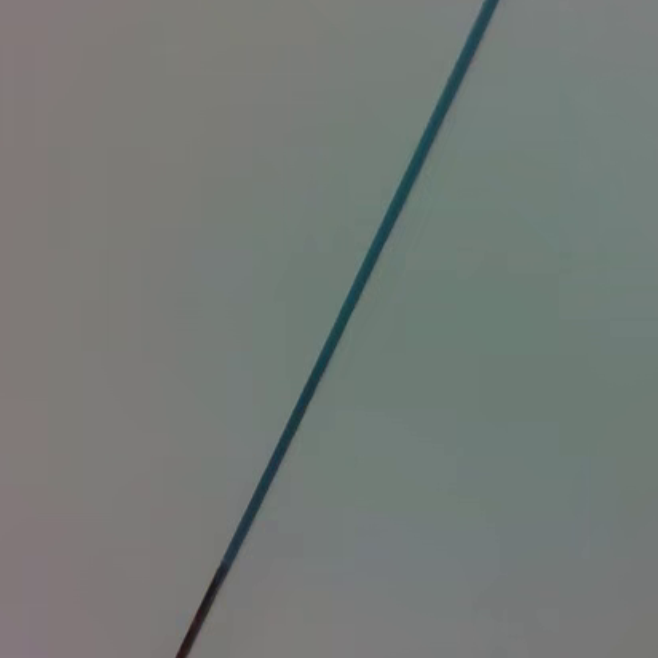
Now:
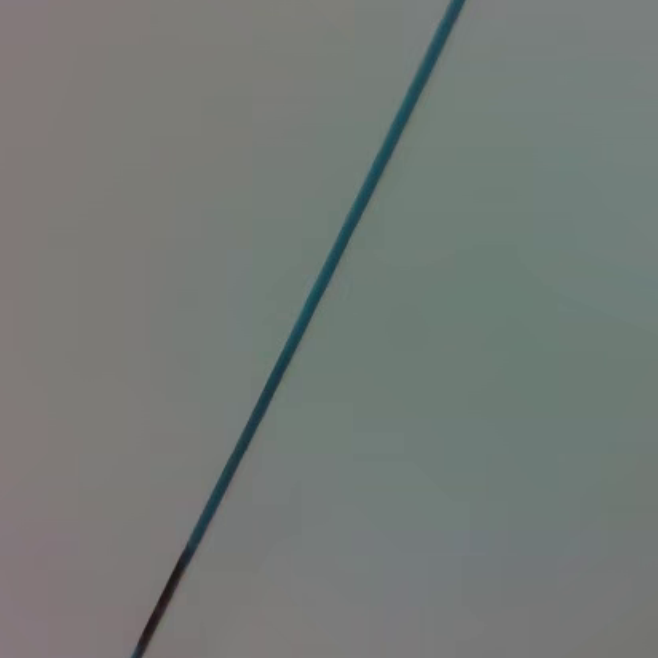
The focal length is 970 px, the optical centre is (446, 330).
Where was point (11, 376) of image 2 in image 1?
[48, 390]
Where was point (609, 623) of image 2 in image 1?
[648, 631]
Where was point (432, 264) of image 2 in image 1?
[464, 272]
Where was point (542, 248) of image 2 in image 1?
[575, 254]
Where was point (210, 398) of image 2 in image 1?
[244, 410]
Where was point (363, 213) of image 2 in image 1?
[395, 222]
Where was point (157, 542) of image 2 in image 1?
[193, 554]
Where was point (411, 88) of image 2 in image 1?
[441, 97]
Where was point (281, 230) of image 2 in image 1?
[314, 241]
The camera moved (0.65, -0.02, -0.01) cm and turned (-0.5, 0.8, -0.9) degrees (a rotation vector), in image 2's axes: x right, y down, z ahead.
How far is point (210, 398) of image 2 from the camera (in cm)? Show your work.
In image 1: (244, 410)
Lens distortion: small
Without the rotation = (244, 410) rotated by (0.5, -0.8, 0.9) degrees = (229, 398)
Parallax in x = 229 - 210 = 19 px
Pixels from centre = 229 - 446 = -217 px
Depth = (focal length * move right - pixels from centre * move ahead) / parallax = (970 * 0.65 - (-217) * (-0.01)) / 19 = (630.5 - 2.17) / 19 = 628.33 / 19 = 33.1 cm
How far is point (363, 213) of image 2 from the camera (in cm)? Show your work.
In image 1: (395, 222)
Lens distortion: small
Without the rotation = (395, 222) rotated by (0.5, -0.8, 0.9) degrees = (383, 212)
Parallax in x = 383 - 363 = 20 px
Pixels from centre = 383 - 446 = -63 px
Depth = (focal length * move right - pixels from centre * move ahead) / parallax = (970 * 0.65 - (-63) * (-0.01)) / 20 = (630.5 - 0.63) / 20 = 629.87 / 20 = 31.5 cm
